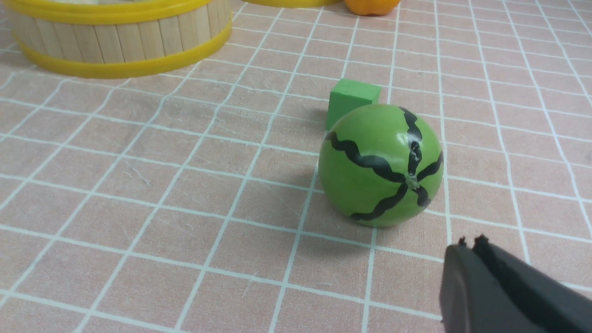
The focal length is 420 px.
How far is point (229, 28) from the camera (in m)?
0.471
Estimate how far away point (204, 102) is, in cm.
38.2
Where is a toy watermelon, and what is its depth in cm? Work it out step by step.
Pixel: (381, 157)
Edge pixels: (328, 132), (433, 198)
Apparent span = √((433 - 328)² + (198 - 132)²) = 124 px
True span ≈ 7.2 cm
Distance from the camera = focal length · true span / apparent span = 420 · 7.2 / 124 = 24.4 cm
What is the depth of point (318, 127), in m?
0.359
